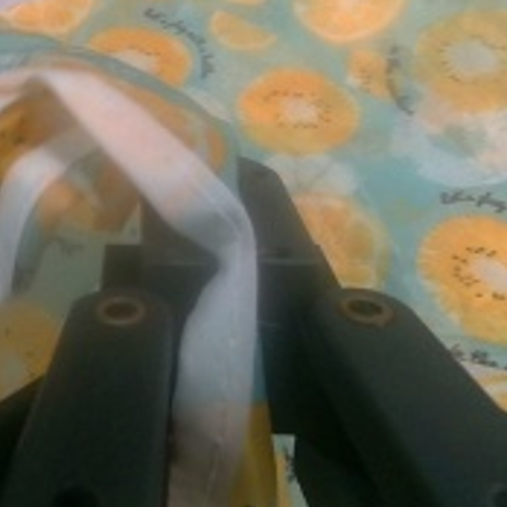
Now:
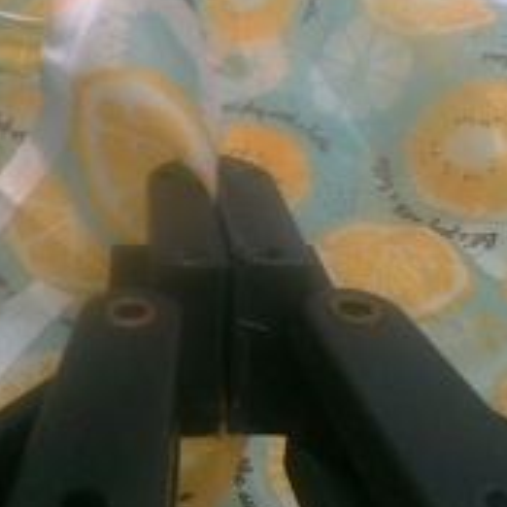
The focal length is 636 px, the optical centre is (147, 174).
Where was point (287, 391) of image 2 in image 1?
on the gripper
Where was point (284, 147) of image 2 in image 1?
hidden
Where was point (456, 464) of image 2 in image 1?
on the gripper
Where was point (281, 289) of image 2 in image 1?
on the gripper
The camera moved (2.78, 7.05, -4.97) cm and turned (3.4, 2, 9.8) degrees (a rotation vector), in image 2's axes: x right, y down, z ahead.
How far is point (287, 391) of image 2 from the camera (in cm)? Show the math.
In image 1: it moves with the camera, so can't triangulate
Depth ≈ 7.7 cm
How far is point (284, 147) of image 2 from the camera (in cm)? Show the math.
In image 1: hidden, so can't triangulate
Depth ≈ 23.5 cm
